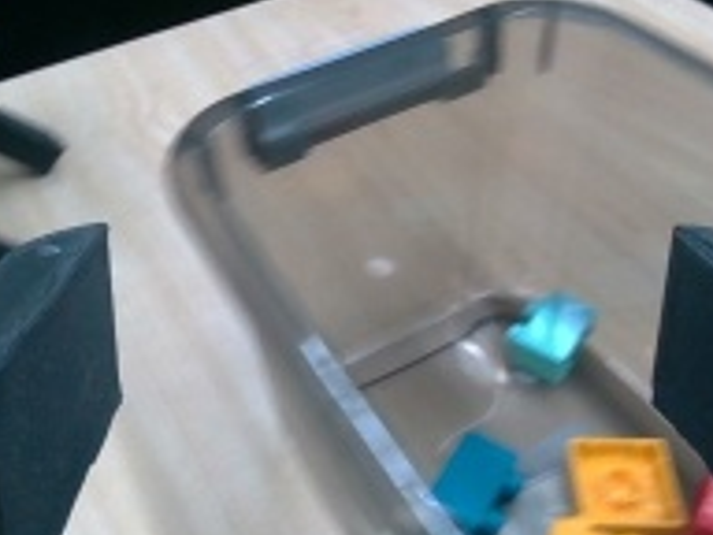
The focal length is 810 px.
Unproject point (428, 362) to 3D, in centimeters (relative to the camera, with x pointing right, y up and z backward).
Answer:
(2.9, -3.8, -33.2)

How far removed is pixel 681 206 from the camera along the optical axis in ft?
0.90

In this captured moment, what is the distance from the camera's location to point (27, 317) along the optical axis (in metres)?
0.07

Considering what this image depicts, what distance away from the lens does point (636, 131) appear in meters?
0.28

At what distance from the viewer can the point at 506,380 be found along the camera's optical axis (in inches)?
12.81

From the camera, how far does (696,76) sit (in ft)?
0.82

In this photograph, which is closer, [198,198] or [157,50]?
[198,198]

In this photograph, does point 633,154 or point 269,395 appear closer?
point 633,154

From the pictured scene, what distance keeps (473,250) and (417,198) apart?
0.160 ft

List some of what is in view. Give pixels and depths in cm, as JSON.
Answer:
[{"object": "blue brick", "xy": [480, 481], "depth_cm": 27.3}, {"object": "teal brick", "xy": [551, 336], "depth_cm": 31.5}]

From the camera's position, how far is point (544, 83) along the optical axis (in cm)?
29.2

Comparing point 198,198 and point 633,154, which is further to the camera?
point 633,154

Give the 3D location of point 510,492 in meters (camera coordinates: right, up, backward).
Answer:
(0.051, -0.075, -0.277)

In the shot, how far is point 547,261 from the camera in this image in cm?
34.1

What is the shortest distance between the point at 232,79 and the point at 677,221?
0.29m

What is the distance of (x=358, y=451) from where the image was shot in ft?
0.53

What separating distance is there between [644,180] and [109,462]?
22.0 cm
